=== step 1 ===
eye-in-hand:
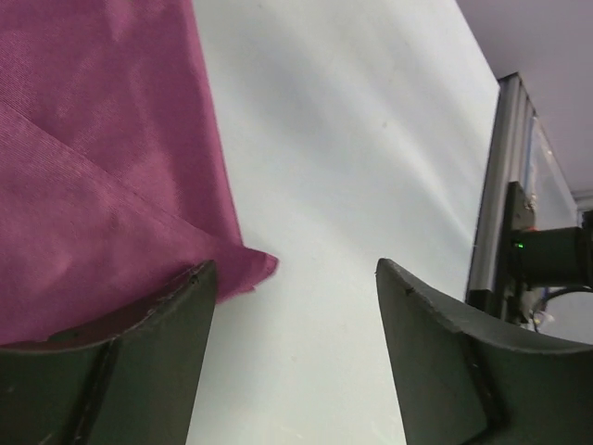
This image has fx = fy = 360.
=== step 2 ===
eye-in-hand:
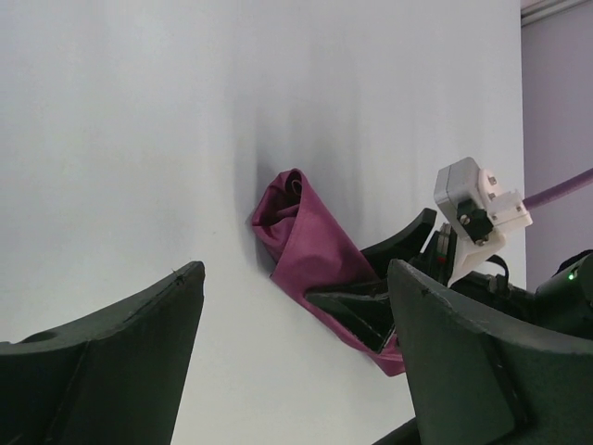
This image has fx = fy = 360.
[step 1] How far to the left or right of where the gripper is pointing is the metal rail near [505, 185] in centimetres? 25.1 cm to the right.
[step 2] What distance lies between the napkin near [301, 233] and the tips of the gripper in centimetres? 13.3 cm.
